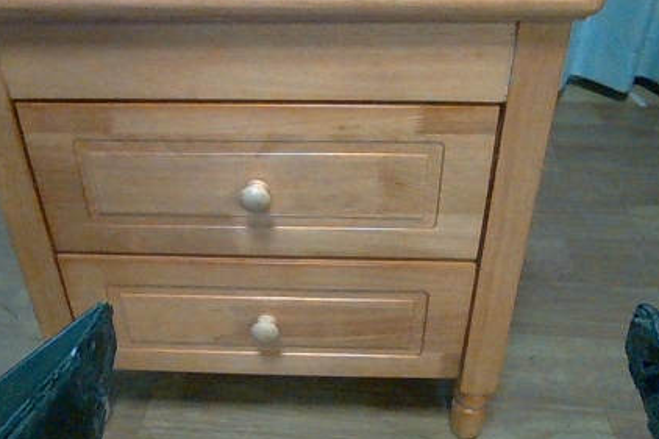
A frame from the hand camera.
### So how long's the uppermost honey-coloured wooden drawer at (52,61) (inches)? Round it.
My estimate is 15 in.

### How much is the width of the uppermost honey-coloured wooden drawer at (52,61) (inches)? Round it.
Around 2 in across.

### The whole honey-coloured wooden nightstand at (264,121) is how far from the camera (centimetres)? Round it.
48 cm or so.

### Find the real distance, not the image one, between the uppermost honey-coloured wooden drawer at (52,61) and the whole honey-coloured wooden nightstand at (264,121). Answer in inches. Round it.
approx 6 in

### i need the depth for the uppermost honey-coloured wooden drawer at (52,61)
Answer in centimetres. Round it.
I'd estimate 46 cm.

